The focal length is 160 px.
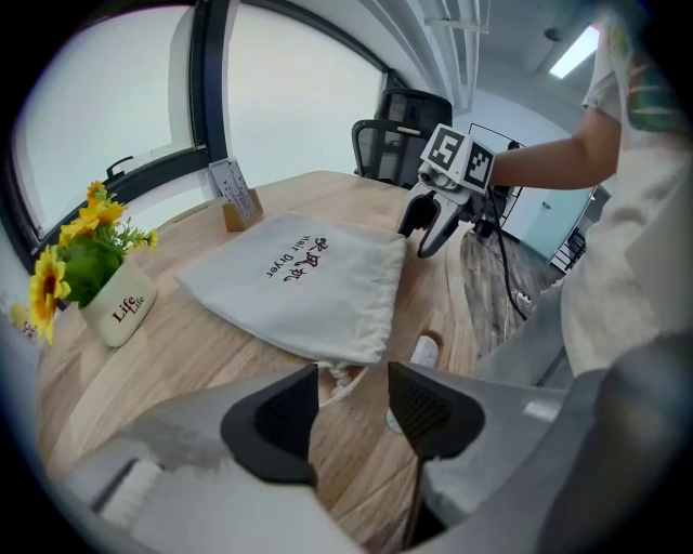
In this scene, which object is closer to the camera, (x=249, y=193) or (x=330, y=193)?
(x=249, y=193)

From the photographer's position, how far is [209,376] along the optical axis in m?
0.12

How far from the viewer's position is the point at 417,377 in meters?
0.07

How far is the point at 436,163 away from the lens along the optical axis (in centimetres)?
18.5

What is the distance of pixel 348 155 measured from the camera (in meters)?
1.27

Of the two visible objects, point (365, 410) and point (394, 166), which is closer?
point (365, 410)

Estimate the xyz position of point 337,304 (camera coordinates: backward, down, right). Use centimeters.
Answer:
(-18.1, 2.7, -1.5)

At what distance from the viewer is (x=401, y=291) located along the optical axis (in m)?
0.22

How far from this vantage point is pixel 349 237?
0.28 metres

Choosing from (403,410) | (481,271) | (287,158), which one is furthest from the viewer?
(481,271)

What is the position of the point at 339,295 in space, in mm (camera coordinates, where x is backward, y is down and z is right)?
(-189, 18, -13)

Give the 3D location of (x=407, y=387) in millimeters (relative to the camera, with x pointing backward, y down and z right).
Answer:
(-73, 55, 29)

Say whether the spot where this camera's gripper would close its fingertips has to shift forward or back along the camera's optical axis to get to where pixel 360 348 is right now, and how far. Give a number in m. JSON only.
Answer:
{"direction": "forward", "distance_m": 0.028}

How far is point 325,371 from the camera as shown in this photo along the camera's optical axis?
0.14m

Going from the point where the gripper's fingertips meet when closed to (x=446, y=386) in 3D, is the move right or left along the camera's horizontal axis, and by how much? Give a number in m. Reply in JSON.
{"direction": "right", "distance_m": 0.032}

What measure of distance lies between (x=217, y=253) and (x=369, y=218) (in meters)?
0.33

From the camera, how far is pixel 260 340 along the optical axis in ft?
0.50

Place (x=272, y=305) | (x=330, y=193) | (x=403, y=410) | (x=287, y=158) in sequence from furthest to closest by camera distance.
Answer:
(x=287, y=158)
(x=330, y=193)
(x=272, y=305)
(x=403, y=410)

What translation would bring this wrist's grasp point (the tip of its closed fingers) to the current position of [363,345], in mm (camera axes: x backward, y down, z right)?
(-30, 5, 3)

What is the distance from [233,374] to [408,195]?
0.36m

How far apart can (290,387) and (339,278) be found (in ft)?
0.51

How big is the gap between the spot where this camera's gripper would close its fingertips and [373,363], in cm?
2.7

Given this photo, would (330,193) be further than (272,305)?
Yes

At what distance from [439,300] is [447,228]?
0.344 feet

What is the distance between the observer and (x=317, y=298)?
185 millimetres

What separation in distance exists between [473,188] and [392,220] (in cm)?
23.0

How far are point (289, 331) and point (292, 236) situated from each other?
0.599ft
